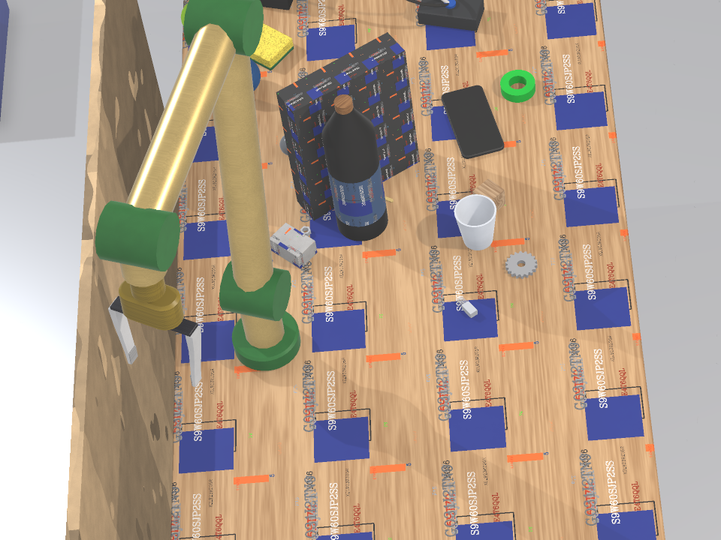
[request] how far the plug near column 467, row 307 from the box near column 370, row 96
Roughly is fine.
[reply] Around 39 cm.
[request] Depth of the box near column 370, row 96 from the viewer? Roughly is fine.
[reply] Around 415 cm.
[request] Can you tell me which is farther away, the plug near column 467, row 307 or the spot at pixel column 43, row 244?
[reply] The spot at pixel column 43, row 244.
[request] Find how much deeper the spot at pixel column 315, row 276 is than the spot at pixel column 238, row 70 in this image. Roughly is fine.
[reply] Around 55 cm.
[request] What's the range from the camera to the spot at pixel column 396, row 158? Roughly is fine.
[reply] Around 430 cm.
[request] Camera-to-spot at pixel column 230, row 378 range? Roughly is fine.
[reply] Around 410 cm.
